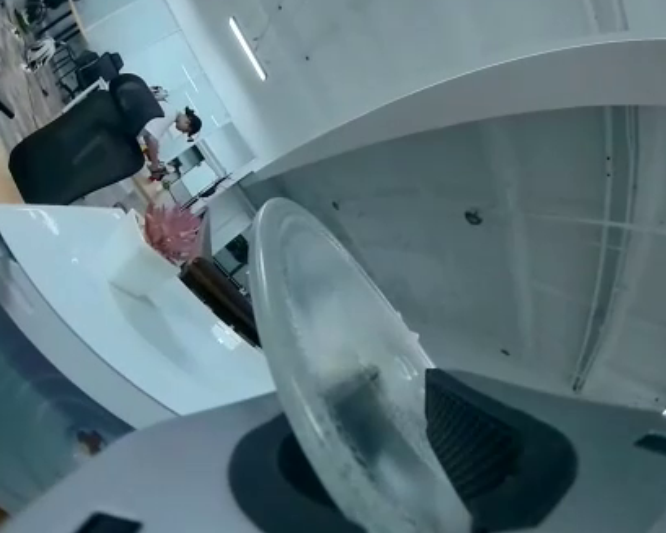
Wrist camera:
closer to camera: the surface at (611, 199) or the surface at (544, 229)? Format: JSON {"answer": "surface at (611, 199)"}
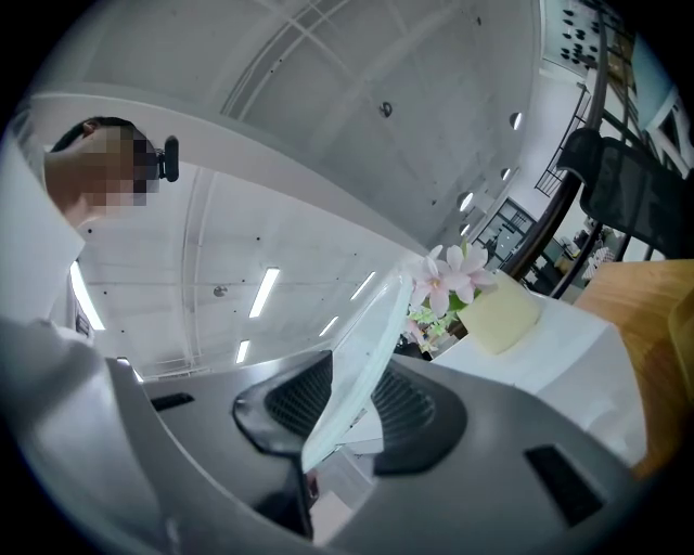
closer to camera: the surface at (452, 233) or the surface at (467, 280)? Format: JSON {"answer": "surface at (467, 280)"}
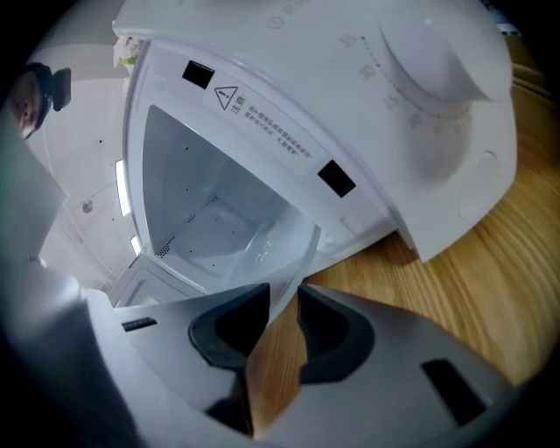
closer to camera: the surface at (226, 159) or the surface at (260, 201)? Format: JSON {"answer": "surface at (226, 159)"}
